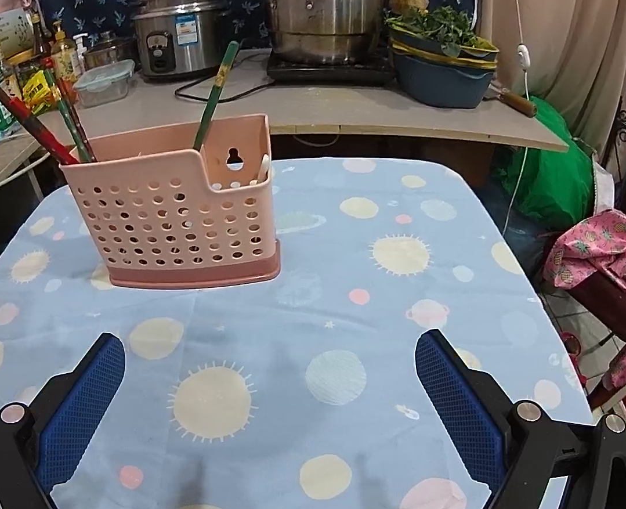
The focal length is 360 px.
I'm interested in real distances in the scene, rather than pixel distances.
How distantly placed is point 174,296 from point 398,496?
0.27m

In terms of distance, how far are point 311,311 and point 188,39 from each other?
0.72 metres

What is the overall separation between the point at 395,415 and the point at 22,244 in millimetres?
510

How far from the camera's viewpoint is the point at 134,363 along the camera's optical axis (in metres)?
0.27

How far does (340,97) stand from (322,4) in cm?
19.9

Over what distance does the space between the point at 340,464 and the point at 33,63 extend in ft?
3.75

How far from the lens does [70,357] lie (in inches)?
10.64

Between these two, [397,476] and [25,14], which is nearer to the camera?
[397,476]

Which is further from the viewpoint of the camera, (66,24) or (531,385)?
(66,24)

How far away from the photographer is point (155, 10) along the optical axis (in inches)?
25.05

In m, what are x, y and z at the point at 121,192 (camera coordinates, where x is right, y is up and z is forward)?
(-0.158, 0.051, 0.265)

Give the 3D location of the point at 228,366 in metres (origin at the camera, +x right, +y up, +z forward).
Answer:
(-0.066, -0.092, 0.277)

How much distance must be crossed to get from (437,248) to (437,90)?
0.41 meters

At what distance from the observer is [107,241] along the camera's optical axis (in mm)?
305

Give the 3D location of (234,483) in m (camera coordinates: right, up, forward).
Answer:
(-0.049, -0.159, 0.208)

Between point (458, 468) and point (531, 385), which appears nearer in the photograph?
point (458, 468)

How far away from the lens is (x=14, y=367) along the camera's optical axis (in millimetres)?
251

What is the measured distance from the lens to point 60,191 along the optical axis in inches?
19.28

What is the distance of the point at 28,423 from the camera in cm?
5.6

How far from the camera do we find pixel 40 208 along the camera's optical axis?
454mm

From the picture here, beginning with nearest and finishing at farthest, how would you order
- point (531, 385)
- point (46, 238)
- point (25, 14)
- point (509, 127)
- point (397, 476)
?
point (397, 476), point (531, 385), point (46, 238), point (509, 127), point (25, 14)

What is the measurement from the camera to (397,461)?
22.0 centimetres

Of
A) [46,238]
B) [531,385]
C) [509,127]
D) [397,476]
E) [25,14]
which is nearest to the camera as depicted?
[397,476]
